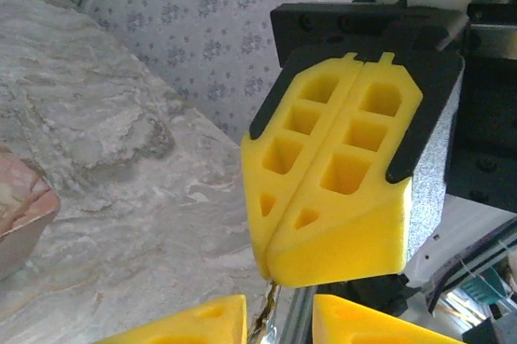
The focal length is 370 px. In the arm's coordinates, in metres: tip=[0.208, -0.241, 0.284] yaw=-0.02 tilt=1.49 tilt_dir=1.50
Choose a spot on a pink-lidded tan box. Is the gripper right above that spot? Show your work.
Pink-lidded tan box: at (15, 204)
Where the gripper would land: below the image
Gap right in the image ≈ -0.114 m
Gap up in the image ≈ 0.157 m
Image right, in the arm's axes = (cos(yaw), sin(yaw)) = (cos(-0.02), sin(-0.02)) = (1.000, -0.020)
Image up, in the arm's axes = (-sin(yaw), cos(yaw)) = (0.020, 1.000)
Move = gap right × image right + gap up × image up = -0.114 × (1.000, -0.020) + 0.157 × (0.020, 1.000) = (-0.111, 0.159) m
Goal = tip + move = (0.208, -0.241) + (-0.111, 0.159) = (0.097, -0.082) m
Length of the move = √((-0.111)² + 0.159²) = 0.194 m
Lined up (within 0.02 m)? 0.194 ≥ 0.02, so no
